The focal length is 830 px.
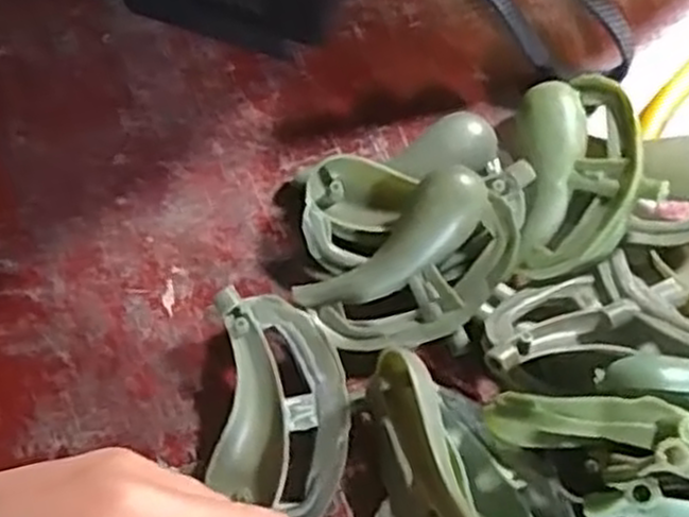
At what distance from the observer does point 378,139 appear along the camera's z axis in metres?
0.274

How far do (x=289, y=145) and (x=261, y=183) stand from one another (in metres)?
0.016

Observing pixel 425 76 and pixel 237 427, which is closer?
pixel 237 427

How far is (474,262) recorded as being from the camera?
24.7cm

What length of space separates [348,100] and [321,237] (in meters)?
0.054

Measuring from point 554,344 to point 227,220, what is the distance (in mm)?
106

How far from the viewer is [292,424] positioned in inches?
9.28

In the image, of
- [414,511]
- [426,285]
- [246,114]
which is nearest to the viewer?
[414,511]

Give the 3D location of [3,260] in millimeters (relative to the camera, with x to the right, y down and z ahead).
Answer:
(-106, 1, 252)

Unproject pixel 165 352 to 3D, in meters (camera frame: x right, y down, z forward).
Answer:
(-0.054, 0.029, 0.249)

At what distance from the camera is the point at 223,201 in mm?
263

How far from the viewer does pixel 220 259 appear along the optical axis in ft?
0.846

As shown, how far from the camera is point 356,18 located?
28.6 centimetres

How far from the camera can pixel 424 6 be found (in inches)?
11.45

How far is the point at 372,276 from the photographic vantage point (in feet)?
0.809

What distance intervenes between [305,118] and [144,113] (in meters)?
0.053

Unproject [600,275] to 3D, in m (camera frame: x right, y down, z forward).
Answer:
(0.076, 0.005, 0.252)

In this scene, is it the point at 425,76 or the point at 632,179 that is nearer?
the point at 632,179

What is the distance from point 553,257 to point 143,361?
0.127 metres

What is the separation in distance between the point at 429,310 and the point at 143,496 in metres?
0.100

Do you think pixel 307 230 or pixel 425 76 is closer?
pixel 307 230

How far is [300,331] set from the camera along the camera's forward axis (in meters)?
0.242

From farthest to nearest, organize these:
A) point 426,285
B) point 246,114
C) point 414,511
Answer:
point 246,114 → point 426,285 → point 414,511
